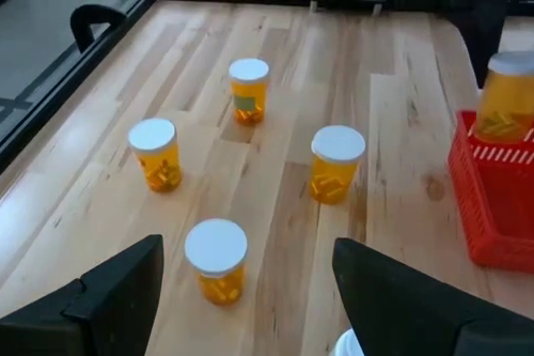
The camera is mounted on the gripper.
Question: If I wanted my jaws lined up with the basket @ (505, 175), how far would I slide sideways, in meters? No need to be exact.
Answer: It's 0.28m to the right.

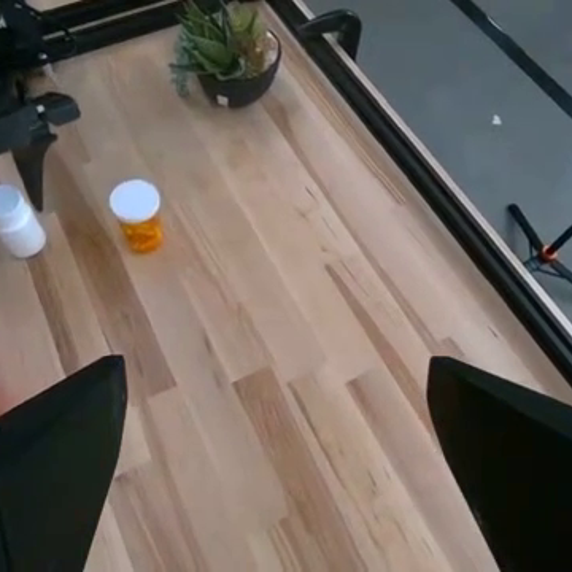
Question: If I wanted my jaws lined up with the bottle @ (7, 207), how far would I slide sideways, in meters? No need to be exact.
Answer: It's 0.22m to the left.

